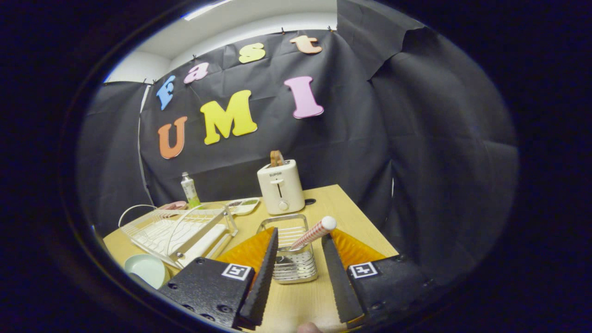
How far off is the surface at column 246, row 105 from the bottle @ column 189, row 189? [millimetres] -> Straight line: 579 mm.
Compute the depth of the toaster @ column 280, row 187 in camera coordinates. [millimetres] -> The camera is 423 mm from the toaster @ column 280, row 187.
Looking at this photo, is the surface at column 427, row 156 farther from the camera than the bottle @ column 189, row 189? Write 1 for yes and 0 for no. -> 0
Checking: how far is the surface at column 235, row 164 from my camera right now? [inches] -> I'd estimate 29.6 in.
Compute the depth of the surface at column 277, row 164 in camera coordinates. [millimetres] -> Approximately 494 mm.
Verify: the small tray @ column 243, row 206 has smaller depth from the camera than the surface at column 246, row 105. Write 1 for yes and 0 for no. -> 1
